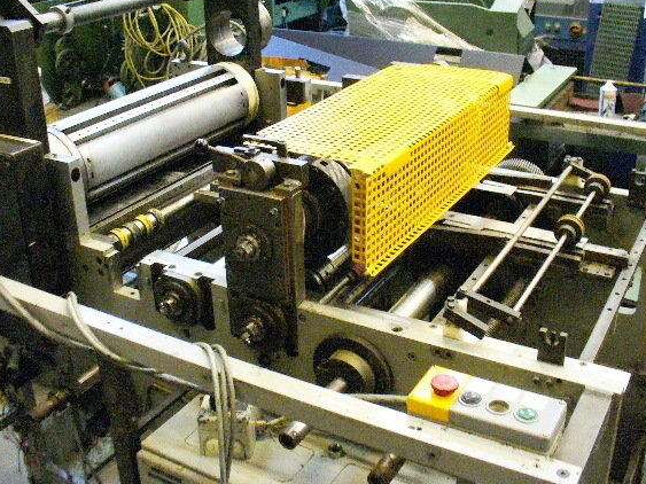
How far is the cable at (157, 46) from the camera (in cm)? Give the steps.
Edges: (121, 48), (205, 48)
Real span ≈ 32.1 cm
Span in the image = 205 - 121 = 84 px
Focal length ≈ 780 px
Distance = focal length * real span / span in the image = 780 * 32.1 / 84 = 298.1 cm
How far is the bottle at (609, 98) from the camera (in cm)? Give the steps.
Edges: (609, 80), (606, 117)
Real span ≈ 10.6 cm
Span in the image = sqrt((609 - 606)^2 + (117 - 80)^2) = 37 px
Distance = focal length * real span / span in the image = 780 * 10.6 / 37 = 223.5 cm
